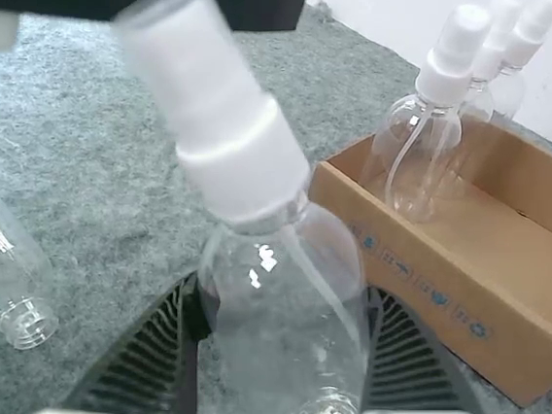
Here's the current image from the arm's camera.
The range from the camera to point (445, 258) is 21.9cm.
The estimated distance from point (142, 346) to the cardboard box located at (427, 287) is 17.9cm.
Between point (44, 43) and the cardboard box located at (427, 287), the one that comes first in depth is the cardboard box located at (427, 287).
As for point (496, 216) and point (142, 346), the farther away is point (496, 216).
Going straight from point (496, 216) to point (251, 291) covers 29.8cm.
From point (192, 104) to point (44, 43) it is 36.5cm.
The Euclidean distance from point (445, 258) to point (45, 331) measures 19.1cm.
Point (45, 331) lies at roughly 20.0cm from the camera.
